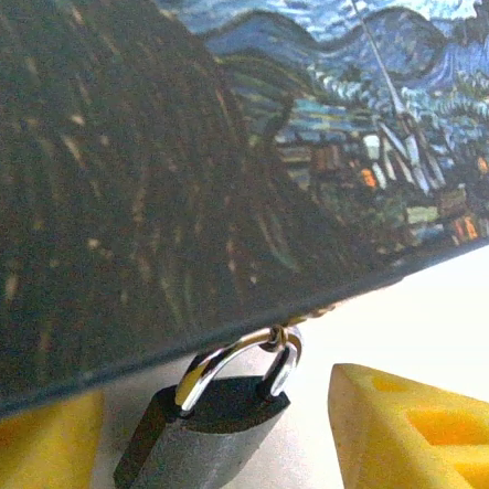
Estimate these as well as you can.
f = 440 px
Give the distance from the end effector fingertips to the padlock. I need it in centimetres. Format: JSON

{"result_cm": 1}

